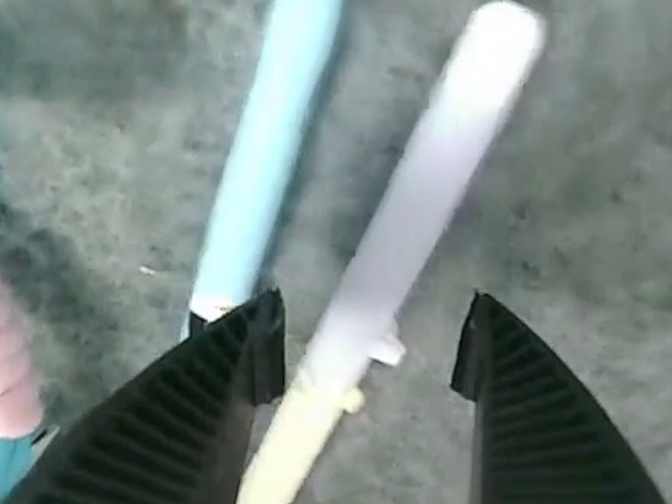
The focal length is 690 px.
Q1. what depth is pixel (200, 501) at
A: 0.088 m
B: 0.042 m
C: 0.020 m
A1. A

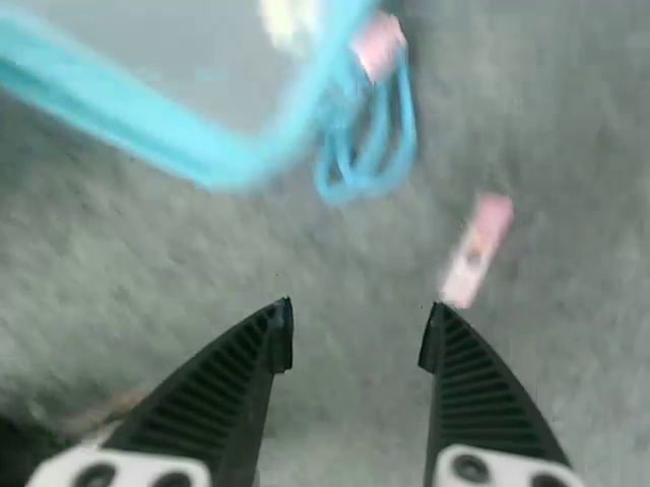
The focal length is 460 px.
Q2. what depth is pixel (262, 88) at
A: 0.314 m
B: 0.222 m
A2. B

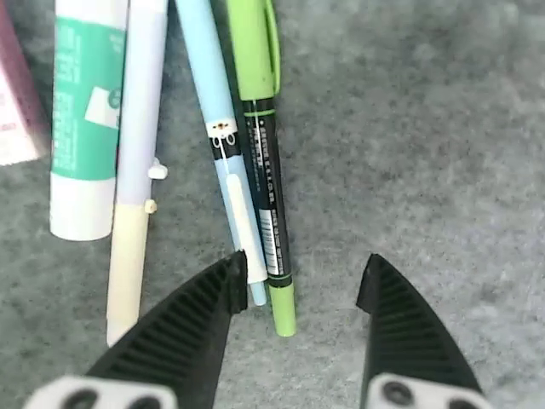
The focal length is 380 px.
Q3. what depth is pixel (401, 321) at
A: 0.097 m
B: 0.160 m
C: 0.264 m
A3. A

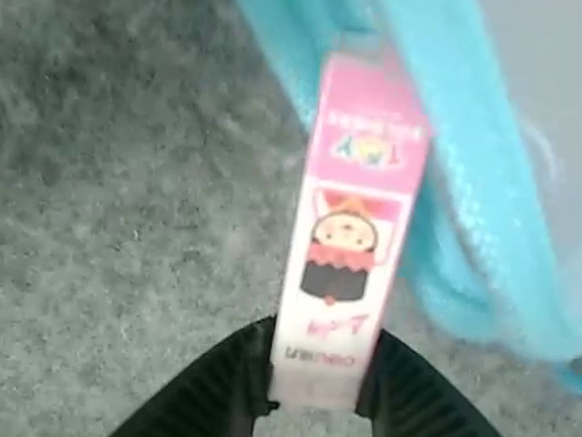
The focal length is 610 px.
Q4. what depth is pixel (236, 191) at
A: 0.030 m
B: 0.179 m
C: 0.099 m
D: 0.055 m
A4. B

